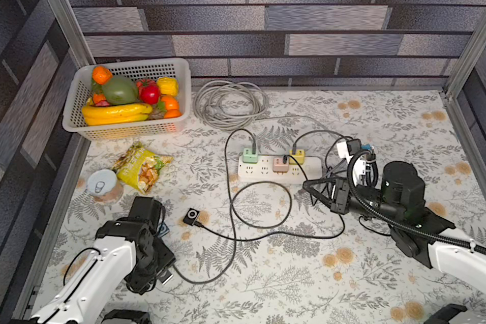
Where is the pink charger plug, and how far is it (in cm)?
(280, 168), 98.7 cm
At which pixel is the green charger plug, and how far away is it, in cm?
(248, 157), 98.9 cm
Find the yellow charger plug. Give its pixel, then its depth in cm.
(300, 155), 98.3 cm
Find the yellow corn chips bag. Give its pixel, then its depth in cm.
(136, 166), 99.3 cm
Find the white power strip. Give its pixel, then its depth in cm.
(263, 170), 100.2 cm
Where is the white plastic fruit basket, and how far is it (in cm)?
(179, 69), 118.0 cm
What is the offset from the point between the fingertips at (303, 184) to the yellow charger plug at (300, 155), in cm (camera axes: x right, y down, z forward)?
1.7, -4.2, 21.2
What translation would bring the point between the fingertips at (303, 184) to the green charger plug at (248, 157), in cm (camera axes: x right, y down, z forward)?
-12.0, -3.5, 21.8
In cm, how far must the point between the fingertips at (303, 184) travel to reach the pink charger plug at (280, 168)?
21.8
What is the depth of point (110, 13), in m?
1.053
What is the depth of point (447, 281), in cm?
84.8
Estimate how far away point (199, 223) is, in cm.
93.6
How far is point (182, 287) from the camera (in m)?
0.840
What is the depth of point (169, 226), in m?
0.932
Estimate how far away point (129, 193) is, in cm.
98.8
